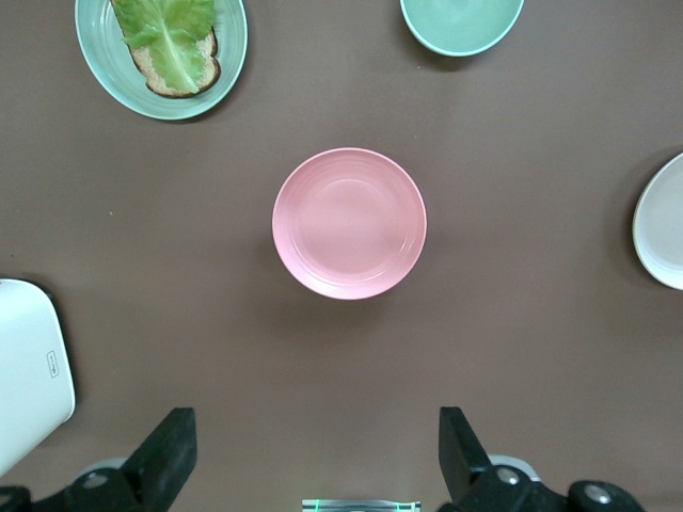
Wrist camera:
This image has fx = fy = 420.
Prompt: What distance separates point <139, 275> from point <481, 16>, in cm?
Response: 55.0cm

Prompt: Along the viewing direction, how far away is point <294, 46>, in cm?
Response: 50.2cm

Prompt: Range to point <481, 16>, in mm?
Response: 470mm

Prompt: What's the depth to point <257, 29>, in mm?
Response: 497mm

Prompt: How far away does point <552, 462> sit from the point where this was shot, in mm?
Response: 647mm

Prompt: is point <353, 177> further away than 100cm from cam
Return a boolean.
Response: false

